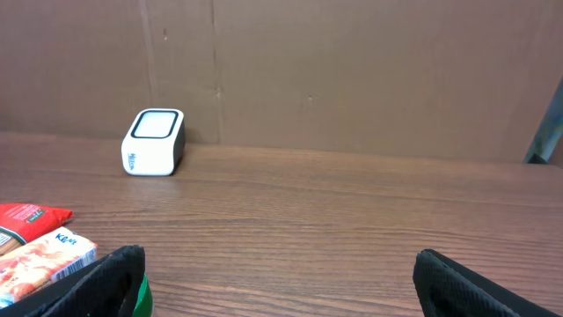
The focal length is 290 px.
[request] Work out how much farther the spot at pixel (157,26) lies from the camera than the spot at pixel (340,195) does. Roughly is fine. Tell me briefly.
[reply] The spot at pixel (157,26) is farther by 9 centimeters.
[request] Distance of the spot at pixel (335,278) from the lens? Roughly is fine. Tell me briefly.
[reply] I'd estimate 31 centimeters.
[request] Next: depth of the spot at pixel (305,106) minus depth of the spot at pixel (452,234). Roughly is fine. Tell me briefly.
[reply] By about 20 centimeters.
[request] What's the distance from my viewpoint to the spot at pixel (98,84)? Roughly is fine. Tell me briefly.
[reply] 62 centimeters from the camera.
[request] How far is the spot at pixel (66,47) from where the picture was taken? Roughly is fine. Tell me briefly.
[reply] It's 59 centimeters away.
